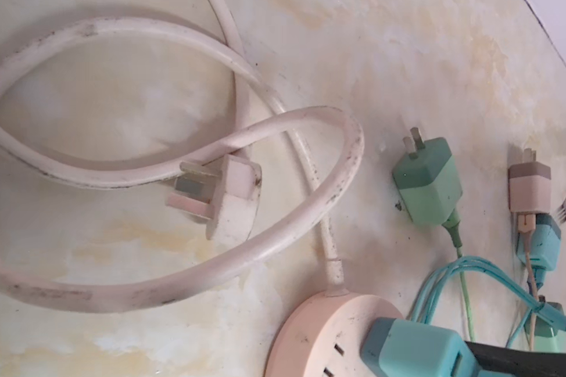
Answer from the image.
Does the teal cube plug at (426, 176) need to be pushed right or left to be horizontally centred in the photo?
Left
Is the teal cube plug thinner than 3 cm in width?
No
